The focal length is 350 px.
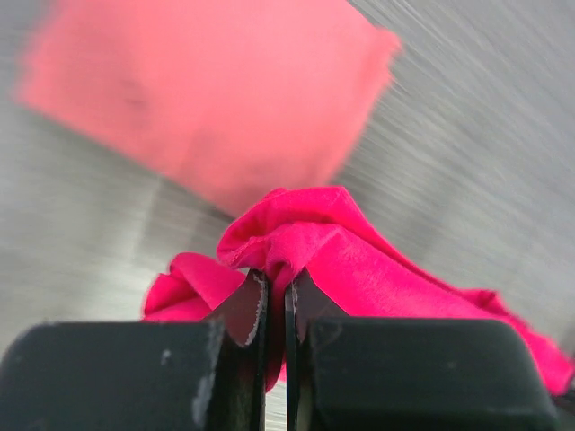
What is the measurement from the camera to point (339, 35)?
327 mm

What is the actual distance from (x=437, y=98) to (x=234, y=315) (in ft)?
1.24

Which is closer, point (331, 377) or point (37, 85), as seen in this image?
point (331, 377)

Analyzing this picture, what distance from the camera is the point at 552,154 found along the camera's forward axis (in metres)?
0.46

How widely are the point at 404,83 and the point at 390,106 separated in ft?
0.09

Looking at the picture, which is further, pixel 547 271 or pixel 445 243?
pixel 547 271

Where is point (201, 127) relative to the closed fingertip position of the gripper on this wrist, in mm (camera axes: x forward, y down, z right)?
(140, -92, -68)

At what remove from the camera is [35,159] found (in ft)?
0.89

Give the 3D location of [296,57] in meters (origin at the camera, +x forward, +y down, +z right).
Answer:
(0.314, -0.143, 0.007)

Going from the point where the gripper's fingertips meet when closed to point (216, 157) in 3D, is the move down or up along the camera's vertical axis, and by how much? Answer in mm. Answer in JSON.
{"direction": "up", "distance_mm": 70}

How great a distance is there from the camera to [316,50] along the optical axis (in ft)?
1.05

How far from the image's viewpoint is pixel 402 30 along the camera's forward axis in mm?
349

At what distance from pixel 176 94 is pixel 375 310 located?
216 millimetres

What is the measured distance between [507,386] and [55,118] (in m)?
0.32

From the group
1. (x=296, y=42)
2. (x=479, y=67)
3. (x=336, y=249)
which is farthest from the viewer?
(x=479, y=67)

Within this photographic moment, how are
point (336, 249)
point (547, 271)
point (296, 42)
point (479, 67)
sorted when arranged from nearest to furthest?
point (336, 249)
point (296, 42)
point (479, 67)
point (547, 271)

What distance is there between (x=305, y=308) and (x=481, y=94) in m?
0.41

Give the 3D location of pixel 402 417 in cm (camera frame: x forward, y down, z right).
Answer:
(2.9, 1.7, 1.0)

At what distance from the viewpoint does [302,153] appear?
33.1 centimetres

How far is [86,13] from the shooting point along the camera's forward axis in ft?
0.79

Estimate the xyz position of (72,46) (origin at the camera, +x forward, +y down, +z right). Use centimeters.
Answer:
(24.1, -11.9, -15.0)

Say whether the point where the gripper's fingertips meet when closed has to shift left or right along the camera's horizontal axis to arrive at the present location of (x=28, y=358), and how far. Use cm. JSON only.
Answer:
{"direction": "left", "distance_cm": 2.0}

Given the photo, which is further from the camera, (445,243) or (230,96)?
(445,243)

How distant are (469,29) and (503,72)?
70 millimetres

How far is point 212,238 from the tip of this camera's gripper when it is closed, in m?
0.20

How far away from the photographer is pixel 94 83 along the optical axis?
0.25m

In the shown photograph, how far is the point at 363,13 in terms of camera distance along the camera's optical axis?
0.33 meters
